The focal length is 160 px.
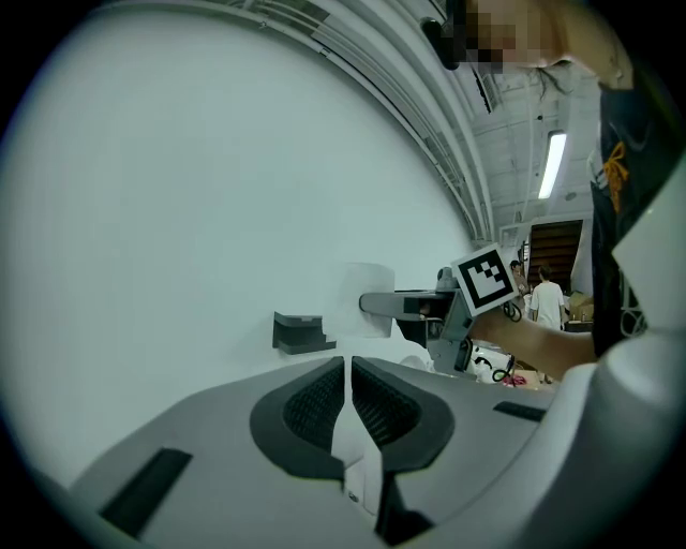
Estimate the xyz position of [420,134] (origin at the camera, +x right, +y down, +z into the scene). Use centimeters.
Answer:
(72.2, -134.3, 117.2)

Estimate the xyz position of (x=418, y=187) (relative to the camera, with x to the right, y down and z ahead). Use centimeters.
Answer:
(58.2, -69.8, 112.7)

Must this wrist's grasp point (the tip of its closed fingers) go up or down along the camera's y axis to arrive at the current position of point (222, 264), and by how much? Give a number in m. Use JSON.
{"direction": "up", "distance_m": 0.078}

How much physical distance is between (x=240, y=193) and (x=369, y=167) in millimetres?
622

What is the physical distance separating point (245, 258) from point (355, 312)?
30.3cm

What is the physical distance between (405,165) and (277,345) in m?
1.328

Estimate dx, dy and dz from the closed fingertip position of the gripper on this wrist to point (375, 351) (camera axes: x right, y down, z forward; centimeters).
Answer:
(12.4, 27.5, 54.3)

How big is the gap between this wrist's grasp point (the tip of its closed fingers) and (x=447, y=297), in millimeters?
136

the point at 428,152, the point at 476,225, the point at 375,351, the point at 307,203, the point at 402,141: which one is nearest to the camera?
the point at 307,203

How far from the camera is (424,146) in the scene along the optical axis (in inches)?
45.15

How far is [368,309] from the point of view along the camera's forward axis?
0.216m

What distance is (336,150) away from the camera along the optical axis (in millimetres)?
574

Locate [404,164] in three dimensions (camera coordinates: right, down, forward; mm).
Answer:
(435, -809, 1010)

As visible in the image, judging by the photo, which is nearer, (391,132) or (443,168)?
(391,132)

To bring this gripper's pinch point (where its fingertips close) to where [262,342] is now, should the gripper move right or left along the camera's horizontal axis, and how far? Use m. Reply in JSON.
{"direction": "left", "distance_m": 0.219}

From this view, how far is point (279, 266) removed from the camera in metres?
0.415

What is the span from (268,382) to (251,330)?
0.356 meters

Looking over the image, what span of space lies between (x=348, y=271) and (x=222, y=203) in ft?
1.182

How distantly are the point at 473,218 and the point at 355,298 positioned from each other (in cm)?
325.8

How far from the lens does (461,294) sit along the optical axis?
157 millimetres

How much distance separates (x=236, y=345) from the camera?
0.327m

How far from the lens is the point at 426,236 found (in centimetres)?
110.9

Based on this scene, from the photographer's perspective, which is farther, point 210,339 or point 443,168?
point 443,168

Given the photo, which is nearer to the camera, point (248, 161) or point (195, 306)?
point (195, 306)

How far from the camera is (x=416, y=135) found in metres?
1.061

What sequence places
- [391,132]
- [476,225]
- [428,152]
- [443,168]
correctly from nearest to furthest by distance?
[391,132] < [428,152] < [443,168] < [476,225]

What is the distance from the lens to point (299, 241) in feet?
1.500
